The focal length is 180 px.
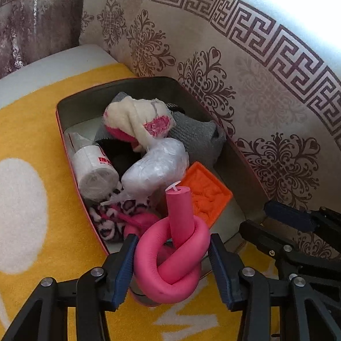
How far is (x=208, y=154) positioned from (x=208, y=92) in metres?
0.086

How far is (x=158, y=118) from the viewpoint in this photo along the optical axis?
0.534 ft

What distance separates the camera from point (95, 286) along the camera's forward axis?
0.198ft

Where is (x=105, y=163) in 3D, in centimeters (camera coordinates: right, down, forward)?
(-5.5, -0.7, 14.4)

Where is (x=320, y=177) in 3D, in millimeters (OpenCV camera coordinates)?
(182, 2, 159)

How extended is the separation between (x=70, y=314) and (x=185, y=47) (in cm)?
36.1

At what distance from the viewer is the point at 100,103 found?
22.5cm

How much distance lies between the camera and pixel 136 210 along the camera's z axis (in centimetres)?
15.1

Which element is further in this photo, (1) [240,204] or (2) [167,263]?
(1) [240,204]

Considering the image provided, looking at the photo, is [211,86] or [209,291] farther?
[211,86]

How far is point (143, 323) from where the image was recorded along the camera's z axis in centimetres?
13.3

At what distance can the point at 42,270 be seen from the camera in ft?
0.432

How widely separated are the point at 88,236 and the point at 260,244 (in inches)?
6.60

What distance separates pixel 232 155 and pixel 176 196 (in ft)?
0.463

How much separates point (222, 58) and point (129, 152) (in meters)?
0.146

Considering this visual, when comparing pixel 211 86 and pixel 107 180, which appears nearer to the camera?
pixel 107 180

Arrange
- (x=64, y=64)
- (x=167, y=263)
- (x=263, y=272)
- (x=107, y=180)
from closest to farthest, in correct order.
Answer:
(x=167, y=263), (x=107, y=180), (x=263, y=272), (x=64, y=64)

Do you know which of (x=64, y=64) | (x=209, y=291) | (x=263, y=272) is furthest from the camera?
(x=64, y=64)

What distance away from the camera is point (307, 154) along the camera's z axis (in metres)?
0.163

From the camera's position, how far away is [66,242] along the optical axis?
15.6cm

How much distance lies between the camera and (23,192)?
0.541 ft

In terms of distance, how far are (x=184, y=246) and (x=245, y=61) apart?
0.176 metres

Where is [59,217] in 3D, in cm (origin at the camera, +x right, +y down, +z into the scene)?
(-12.6, 4.9, 16.7)
